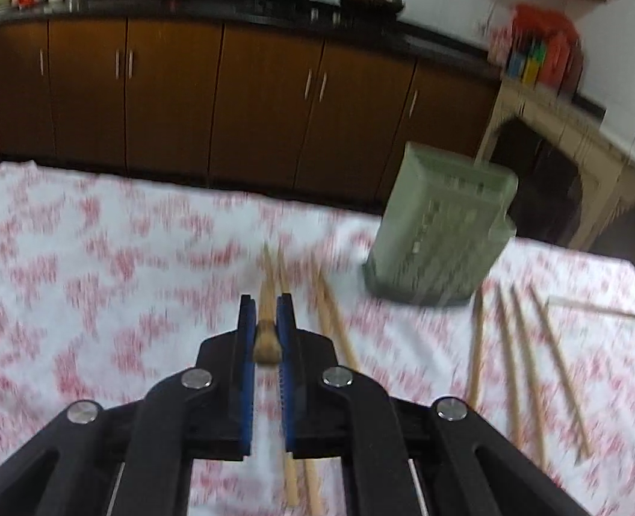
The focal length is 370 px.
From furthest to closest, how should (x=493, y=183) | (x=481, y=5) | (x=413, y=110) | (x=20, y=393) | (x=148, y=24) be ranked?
(x=481, y=5), (x=413, y=110), (x=148, y=24), (x=493, y=183), (x=20, y=393)

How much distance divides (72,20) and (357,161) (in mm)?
1336

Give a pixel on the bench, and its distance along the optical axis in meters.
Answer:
[27, 305], 0.246 meters

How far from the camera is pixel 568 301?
457 mm

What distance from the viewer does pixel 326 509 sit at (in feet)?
0.679

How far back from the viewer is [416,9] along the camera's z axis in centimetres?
158.0

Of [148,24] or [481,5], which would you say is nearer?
[148,24]

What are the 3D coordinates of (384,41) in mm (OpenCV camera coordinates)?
(291, -833, 1257)

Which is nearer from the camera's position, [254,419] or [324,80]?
[254,419]

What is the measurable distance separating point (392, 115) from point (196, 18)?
857 millimetres

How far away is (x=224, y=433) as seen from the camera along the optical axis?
2.62 inches

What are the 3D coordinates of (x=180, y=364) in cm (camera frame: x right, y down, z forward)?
(-10.2, 8.4, 26.3)

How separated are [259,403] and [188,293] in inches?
4.81

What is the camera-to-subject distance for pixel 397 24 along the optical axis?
1.627 meters

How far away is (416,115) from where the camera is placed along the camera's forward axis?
1.420 metres

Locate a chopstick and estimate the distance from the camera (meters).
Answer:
(526, 365), 0.348 meters

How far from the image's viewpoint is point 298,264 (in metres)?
0.385

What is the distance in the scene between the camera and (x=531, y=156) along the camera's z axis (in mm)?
1560

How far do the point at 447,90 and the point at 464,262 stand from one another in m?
1.279
